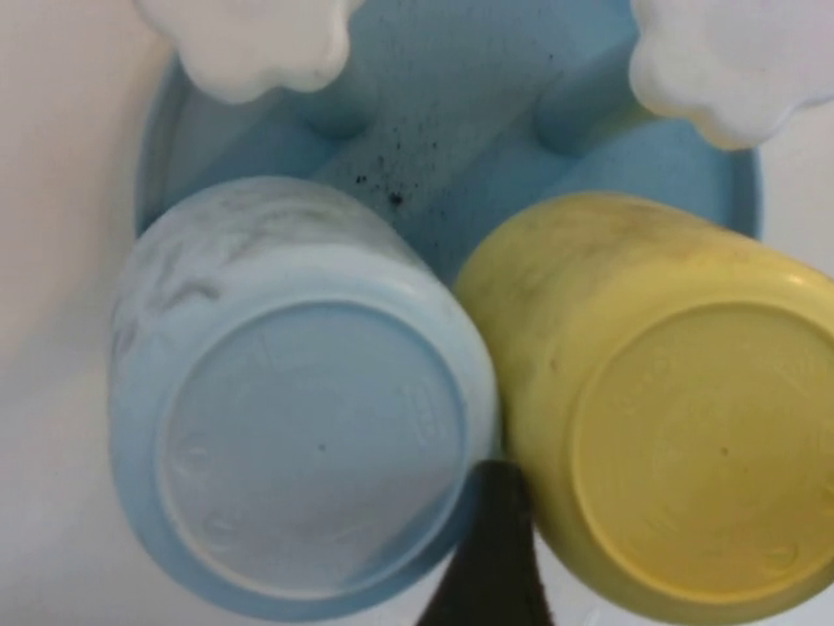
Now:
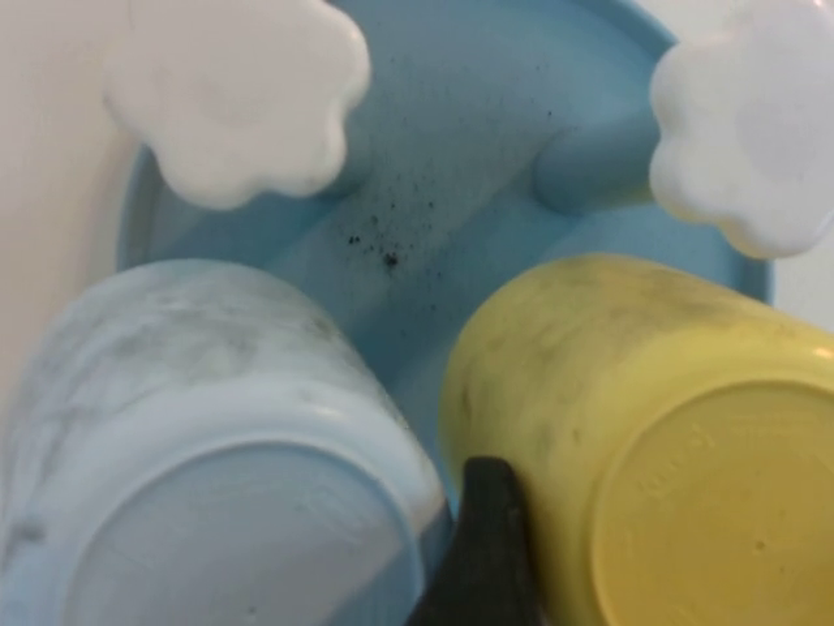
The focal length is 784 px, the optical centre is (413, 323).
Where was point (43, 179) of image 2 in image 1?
[69, 135]
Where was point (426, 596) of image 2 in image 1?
on the gripper
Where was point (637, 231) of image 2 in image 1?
[624, 182]
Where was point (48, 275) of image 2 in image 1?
[74, 225]
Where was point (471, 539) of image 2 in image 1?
on the gripper
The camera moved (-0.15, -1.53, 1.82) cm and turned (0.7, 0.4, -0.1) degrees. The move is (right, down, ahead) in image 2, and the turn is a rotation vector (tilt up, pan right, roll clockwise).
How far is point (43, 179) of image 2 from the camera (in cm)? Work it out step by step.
Match in image 1: (69, 135)
Lens distortion: small
Without the rotation = (69, 135) rotated by (-0.7, -0.4, 0.1) degrees = (64, 144)
Parallax in y = 144 - 179 = -35 px
Pixels from centre = 144 - 323 = -179 px
Depth = (focal length * move down - pixels from centre * move ahead) / parallax = (784 * (-1.53) - (-179) * 1.82) / (-35) = (-1199.52 - (-325.78)) / (-35) = -873.74 / (-35) = 25.0 cm
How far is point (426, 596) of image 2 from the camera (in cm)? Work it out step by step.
Match in image 1: it moves with the camera, so can't triangulate
Depth ~ 7.6 cm
